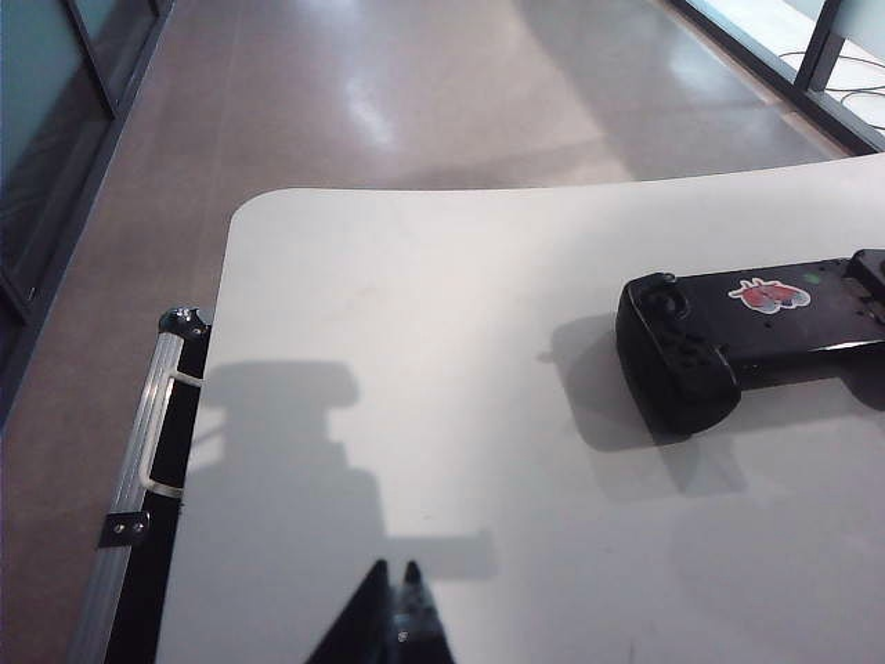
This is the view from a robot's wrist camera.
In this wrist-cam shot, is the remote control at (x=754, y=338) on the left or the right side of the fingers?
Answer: It's right for the remote control at (x=754, y=338).
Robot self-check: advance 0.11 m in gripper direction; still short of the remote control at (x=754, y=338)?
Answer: yes
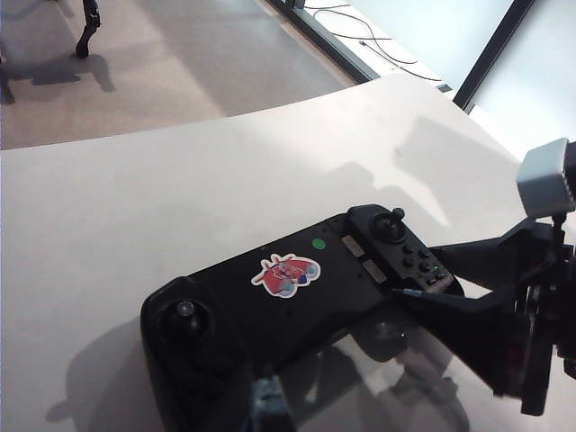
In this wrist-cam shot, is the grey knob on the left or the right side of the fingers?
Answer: It's left for the grey knob.
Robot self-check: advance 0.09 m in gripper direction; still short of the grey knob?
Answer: yes
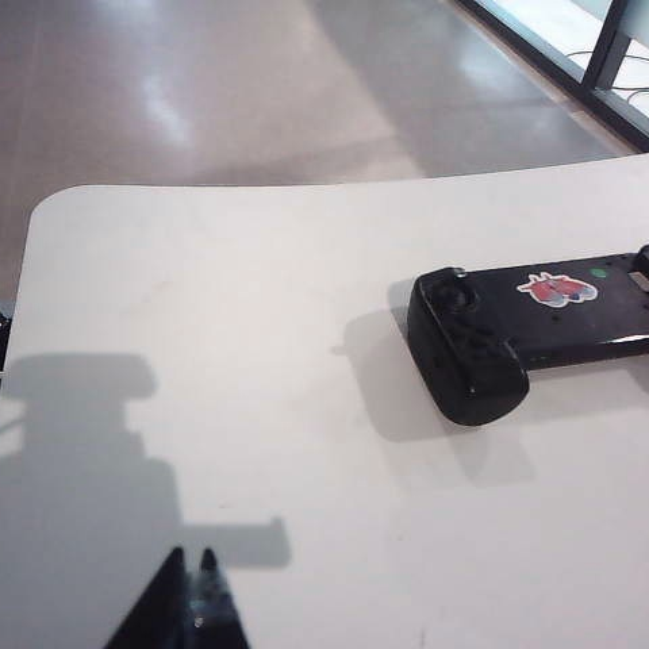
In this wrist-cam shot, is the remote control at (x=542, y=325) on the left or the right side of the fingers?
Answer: It's right for the remote control at (x=542, y=325).
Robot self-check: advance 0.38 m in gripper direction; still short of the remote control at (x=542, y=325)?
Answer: no
